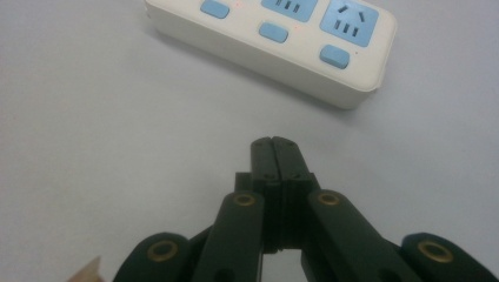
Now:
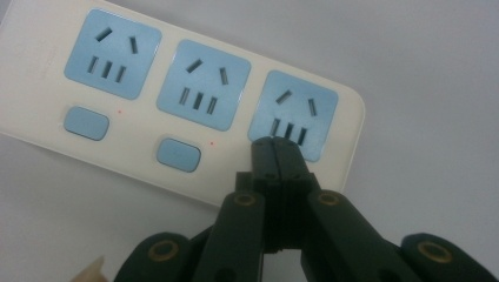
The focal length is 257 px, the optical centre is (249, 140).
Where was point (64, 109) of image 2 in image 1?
[202, 0]
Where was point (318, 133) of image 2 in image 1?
[366, 31]
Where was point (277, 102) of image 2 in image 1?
[338, 11]
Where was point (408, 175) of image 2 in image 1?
[429, 92]
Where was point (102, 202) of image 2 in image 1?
[202, 80]
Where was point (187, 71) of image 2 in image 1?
out of view
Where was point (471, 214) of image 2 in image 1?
[481, 125]
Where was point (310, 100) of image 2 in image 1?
[360, 12]
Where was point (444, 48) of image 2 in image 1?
[448, 16]
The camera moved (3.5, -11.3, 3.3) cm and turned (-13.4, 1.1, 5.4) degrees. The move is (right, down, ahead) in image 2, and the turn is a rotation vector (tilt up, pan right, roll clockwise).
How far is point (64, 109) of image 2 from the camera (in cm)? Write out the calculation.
Same point in image 1: (202, 0)
Lens distortion: small
With the camera's turn undone = (202, 0) rotated by (13.4, -1.1, -5.4) degrees = (169, -85)
Shift in y = -85 - 109 = -194 px
Pixels from centre = -85 - 140 = -225 px
Depth = (focal length * move down - pixels from centre * move ahead) / shift = (257 * (-11.3) - (-225) * 3.3) / (-194) = (-2904.1 - (-742.5)) / (-194) = -2161.6 / (-194) = 11.1 cm
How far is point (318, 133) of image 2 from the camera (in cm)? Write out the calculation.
Same point in image 1: (366, 31)
Lens distortion: small
With the camera's turn undone = (366, 31) rotated by (13.4, -1.1, -5.4) degrees = (362, -60)
Shift in y = -60 - 133 = -193 px
Pixels from centre = -60 - 140 = -200 px
Depth = (focal length * move down - pixels from centre * move ahead) / shift = (257 * (-11.3) - (-200) * 3.3) / (-193) = (-2904.1 - (-660)) / (-193) = -2244.1 / (-193) = 11.6 cm
